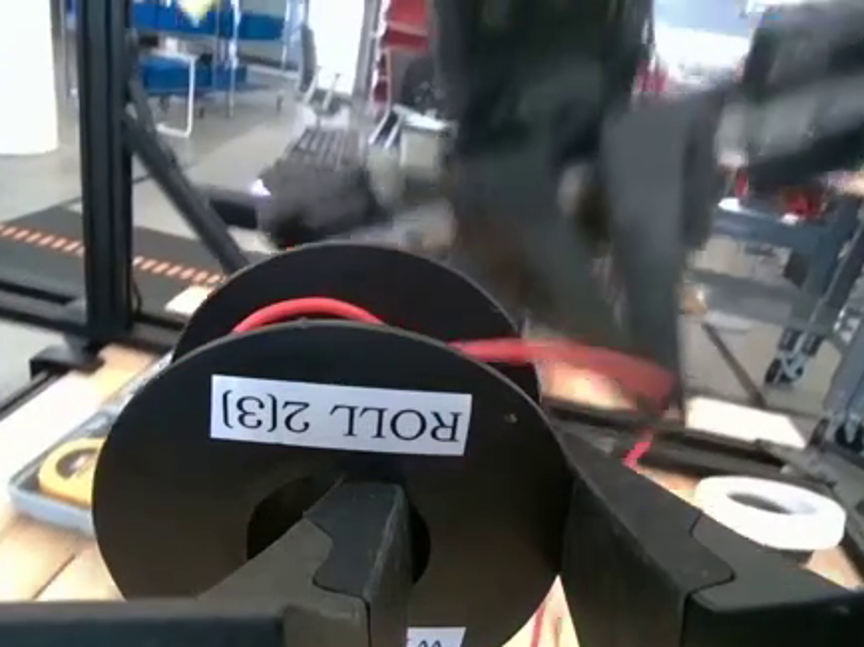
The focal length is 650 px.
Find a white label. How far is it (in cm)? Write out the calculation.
Position in the image: (267, 411)
Opposite edges: (211, 407), (468, 427)
Apparent size = sqrt((468 - 211)^2 + (427 - 407)^2) = 258 px
Actual size ≈ 3.6 cm
Depth = focal length * actual size / apparent size = 650 * 3.6 / 258 = 9.1 cm
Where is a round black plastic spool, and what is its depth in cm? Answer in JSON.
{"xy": [202, 496], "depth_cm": 9.5}
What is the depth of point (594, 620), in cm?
8.4
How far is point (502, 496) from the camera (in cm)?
9.6
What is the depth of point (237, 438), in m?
0.092
